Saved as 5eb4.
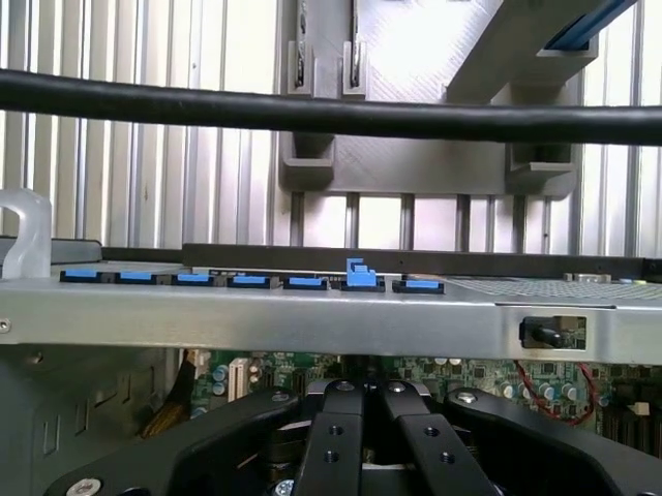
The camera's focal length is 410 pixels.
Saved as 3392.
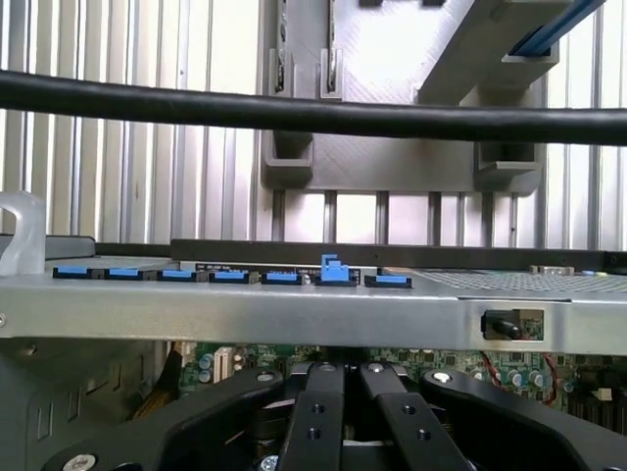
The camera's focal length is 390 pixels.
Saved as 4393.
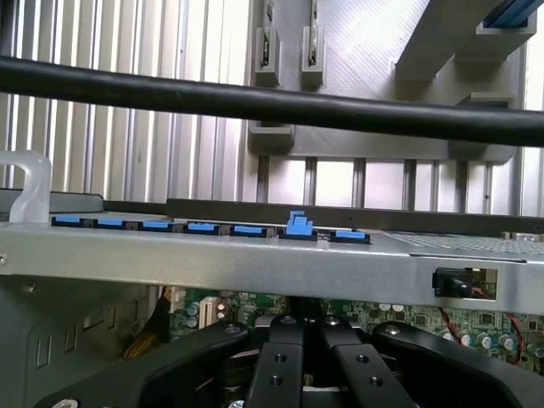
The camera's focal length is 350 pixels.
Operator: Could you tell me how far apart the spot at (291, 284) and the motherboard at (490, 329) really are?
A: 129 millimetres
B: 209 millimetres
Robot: B
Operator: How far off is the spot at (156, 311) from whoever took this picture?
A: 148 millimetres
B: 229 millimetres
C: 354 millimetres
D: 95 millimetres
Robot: B
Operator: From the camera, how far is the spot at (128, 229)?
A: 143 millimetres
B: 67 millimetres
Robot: A
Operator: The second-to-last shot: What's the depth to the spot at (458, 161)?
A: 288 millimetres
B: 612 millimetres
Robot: A
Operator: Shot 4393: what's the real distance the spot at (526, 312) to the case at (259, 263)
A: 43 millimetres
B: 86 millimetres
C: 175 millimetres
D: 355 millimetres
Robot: B
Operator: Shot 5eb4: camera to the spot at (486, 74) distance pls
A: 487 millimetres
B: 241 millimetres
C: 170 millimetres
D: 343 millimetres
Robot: B
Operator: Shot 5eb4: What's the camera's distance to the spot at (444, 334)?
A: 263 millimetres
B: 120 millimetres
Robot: B
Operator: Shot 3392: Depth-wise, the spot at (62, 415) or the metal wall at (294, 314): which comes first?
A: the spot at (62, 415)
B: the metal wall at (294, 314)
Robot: B
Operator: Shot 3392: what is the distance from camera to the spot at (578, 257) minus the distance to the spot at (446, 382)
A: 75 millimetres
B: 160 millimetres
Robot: B
